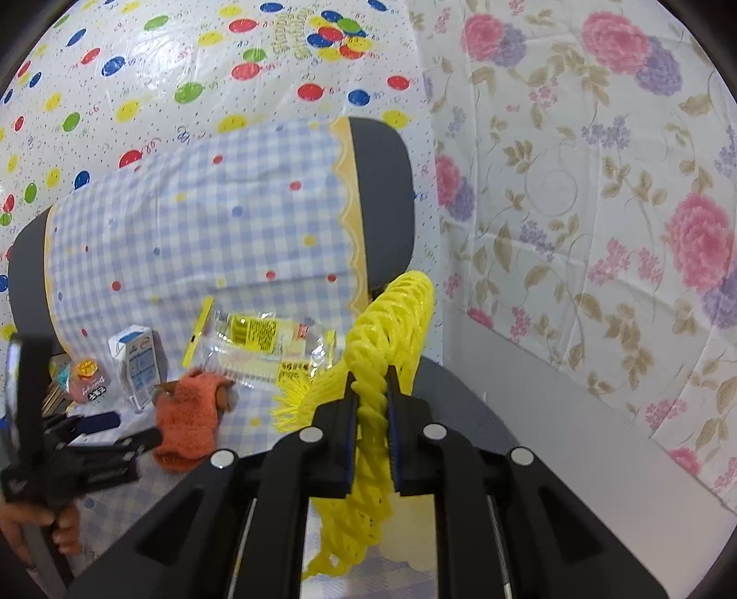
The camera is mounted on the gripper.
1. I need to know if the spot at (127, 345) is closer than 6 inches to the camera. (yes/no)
no
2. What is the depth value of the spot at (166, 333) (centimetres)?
34.7 centimetres
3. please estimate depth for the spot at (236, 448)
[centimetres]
25.0 centimetres
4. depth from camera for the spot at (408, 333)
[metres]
0.137 metres
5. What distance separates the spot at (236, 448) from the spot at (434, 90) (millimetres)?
697 millimetres
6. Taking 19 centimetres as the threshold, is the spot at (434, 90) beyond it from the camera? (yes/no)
yes
